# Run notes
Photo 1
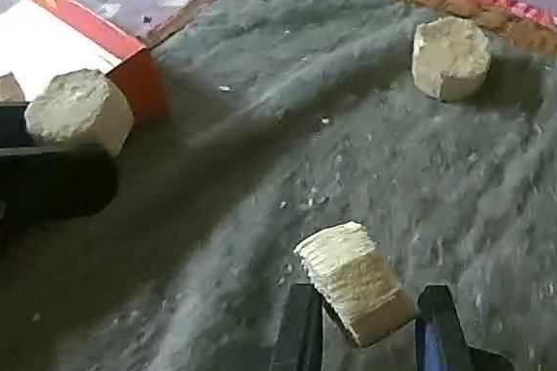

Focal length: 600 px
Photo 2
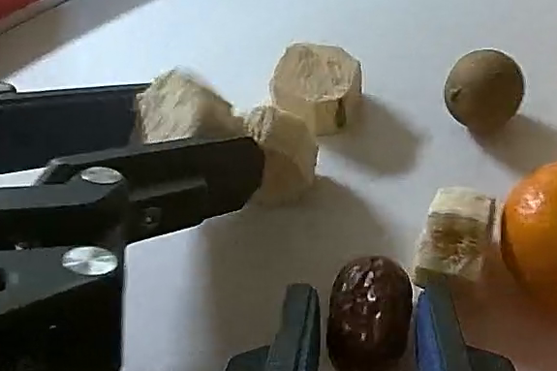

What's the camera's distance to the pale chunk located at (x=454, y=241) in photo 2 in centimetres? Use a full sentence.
Relative to the camera, the pale chunk located at (x=454, y=241) in photo 2 sits at a depth of 12 cm.

